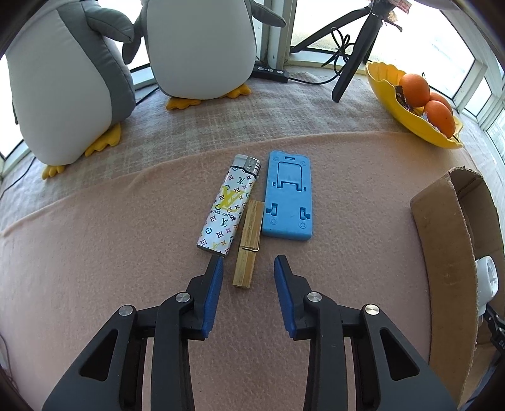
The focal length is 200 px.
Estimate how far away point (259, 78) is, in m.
0.23
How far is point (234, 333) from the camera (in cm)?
11.0
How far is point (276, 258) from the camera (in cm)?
11.4
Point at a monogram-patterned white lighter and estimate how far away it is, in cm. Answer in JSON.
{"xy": [221, 223], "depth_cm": 13.1}
